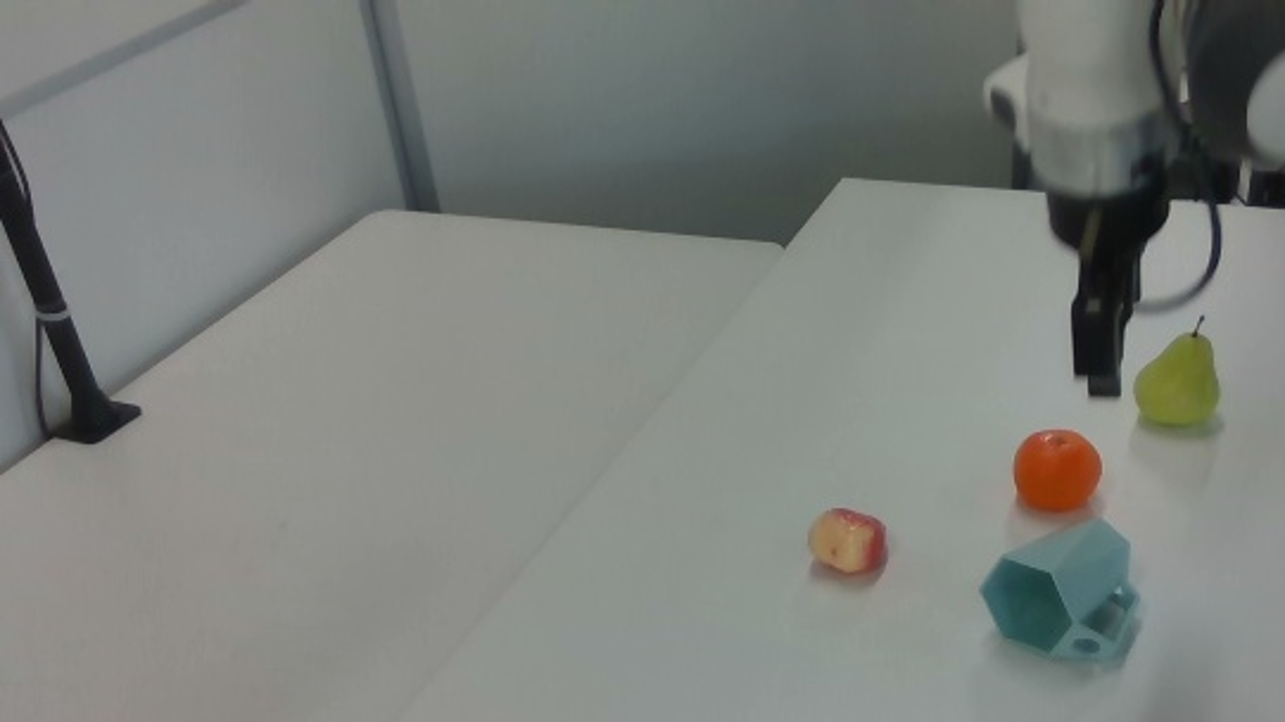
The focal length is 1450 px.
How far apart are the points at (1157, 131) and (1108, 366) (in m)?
0.15
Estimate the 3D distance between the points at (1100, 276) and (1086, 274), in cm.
0.9
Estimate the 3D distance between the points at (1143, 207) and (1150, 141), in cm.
5.2
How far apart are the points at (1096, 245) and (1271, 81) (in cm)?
20.5
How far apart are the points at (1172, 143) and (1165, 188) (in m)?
0.04
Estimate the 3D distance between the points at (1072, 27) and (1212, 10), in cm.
7.9
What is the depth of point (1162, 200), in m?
0.89
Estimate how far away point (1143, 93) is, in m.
0.81
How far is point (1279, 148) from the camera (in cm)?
73.2
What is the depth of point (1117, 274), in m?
0.91
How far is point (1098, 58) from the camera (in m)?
0.79
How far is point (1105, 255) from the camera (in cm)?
90.3
